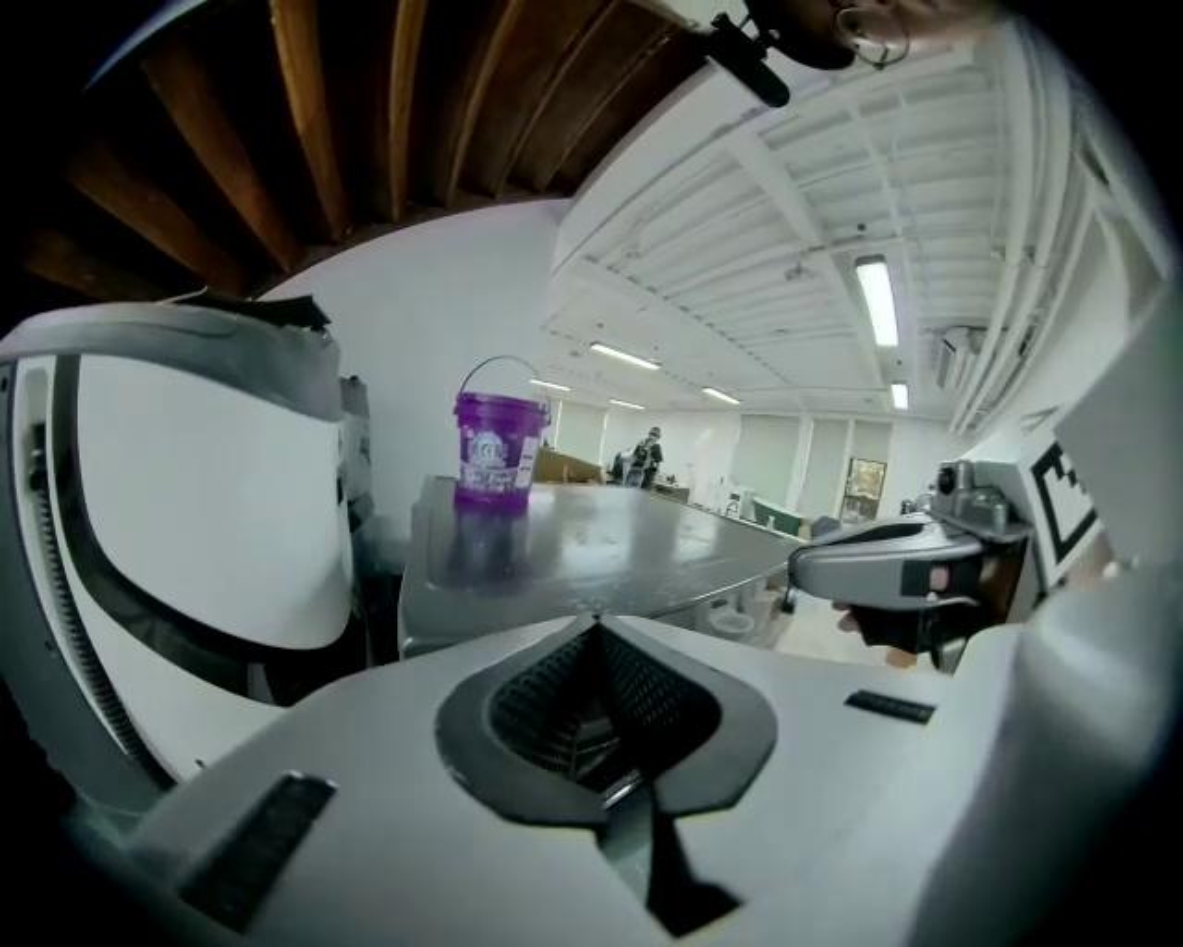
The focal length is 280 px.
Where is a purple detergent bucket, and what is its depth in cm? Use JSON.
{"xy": [503, 430], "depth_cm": 41.5}
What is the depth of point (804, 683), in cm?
4.5
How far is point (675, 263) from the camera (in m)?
2.02
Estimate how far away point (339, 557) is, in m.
0.32
